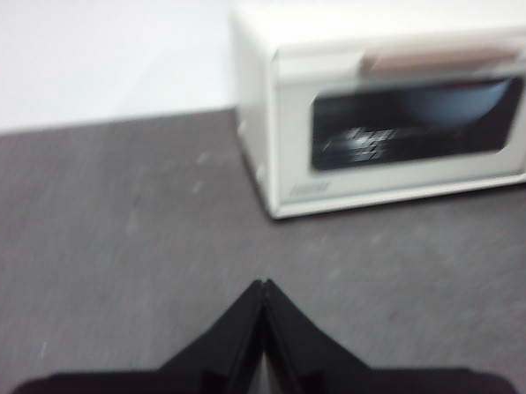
Which direction, left or right, aligns the end effector with the beige handle at (376, 62)? Right
I need the approach-axis distance from the fingertips to the beige handle at (376, 62). 25.2 centimetres
My camera shows the beige handle at (376, 62); should I move up or down in this frame to point straight at it? Up
